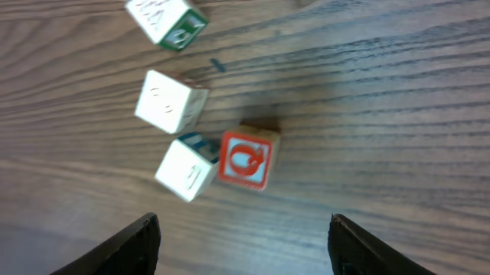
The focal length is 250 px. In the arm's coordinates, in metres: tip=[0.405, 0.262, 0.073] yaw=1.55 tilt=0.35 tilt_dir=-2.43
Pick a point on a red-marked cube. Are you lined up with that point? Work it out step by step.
Red-marked cube: at (249, 142)
Spot straight below the gripper: (263, 182)
Gap right in the picture: about -0.009 m
Gap up in the picture: about 0.024 m
Picture right, in the arm's axes = (cos(yaw), sin(yaw)) = (cos(1.55), sin(1.55)) = (0.021, 1.000)
Picture up, in the arm's axes = (-sin(yaw), cos(yaw)) = (-1.000, 0.021)
Move = gap right * picture right + gap up * picture up = -0.009 * (0.021, 1.000) + 0.024 * (-1.000, 0.021) = (-0.024, -0.008) m
Target = tip + move = (0.405, 0.262) + (-0.024, -0.008) = (0.381, 0.254) m
Length of the move = sqrt((-0.024)^2 + (-0.008)^2) = 0.025 m
Lined up (within 0.02 m)? 0.025 >= 0.02, so no
